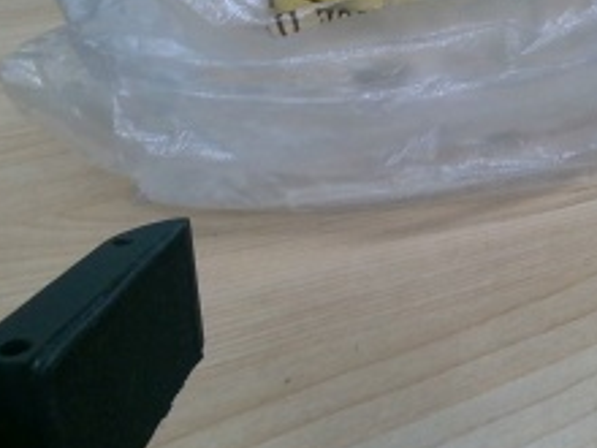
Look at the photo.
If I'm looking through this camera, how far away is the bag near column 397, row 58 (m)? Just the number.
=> 0.187
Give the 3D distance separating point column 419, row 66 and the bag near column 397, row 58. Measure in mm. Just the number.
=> 8
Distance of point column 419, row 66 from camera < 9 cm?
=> nope
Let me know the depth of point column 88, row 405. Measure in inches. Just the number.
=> 2.8
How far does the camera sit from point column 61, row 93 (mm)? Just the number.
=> 224
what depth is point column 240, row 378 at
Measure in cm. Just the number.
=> 17.7
